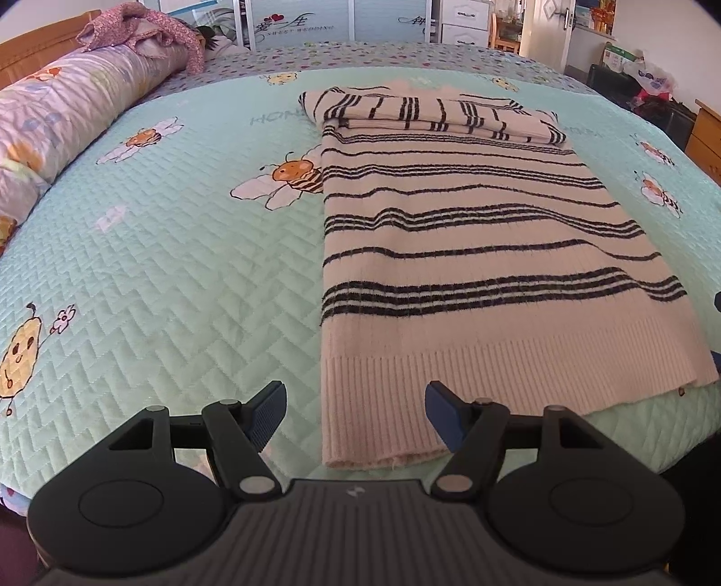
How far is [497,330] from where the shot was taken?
0.197 m

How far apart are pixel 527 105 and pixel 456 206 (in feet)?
1.782

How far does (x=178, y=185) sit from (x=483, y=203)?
344mm

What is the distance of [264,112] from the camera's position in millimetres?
501

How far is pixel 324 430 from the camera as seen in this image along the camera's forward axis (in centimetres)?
16.5

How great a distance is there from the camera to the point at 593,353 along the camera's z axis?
18.1cm

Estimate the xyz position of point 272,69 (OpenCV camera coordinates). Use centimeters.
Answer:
(-24.2, -70.6, 79.7)

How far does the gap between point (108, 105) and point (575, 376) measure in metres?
0.997

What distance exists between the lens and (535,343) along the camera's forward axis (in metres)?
0.190

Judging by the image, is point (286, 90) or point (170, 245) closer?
point (170, 245)

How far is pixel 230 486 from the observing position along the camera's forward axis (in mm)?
60

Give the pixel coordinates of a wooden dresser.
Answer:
(708, 135)

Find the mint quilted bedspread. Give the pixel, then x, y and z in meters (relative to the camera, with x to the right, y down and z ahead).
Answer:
[158,280], at (-0.167, -0.023, 0.252)

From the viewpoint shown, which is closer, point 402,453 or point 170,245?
point 402,453

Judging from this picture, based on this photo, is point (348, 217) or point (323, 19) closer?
point (348, 217)

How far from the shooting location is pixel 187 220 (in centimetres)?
30.6

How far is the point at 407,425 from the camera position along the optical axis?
6.49 inches

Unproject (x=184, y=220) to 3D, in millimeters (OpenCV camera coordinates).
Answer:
(-174, -88, 305)

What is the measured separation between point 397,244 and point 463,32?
256.7cm

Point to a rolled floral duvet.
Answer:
[50,135]
